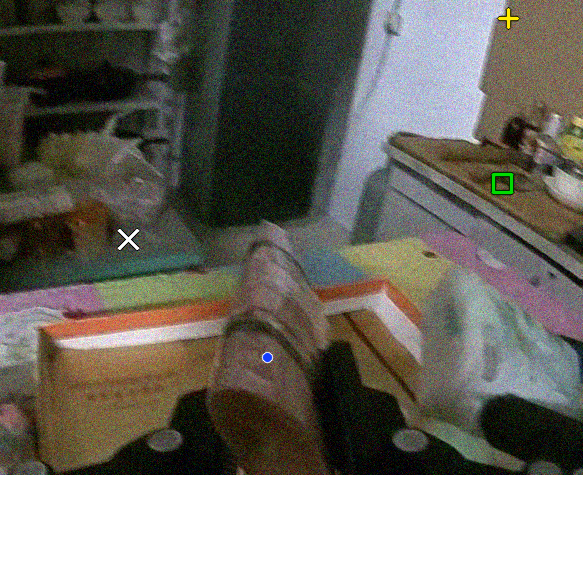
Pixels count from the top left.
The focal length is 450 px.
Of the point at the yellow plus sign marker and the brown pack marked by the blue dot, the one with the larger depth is the point at the yellow plus sign marker.
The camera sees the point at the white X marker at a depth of 971 millimeters.
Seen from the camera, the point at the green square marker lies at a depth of 1054 millimeters.
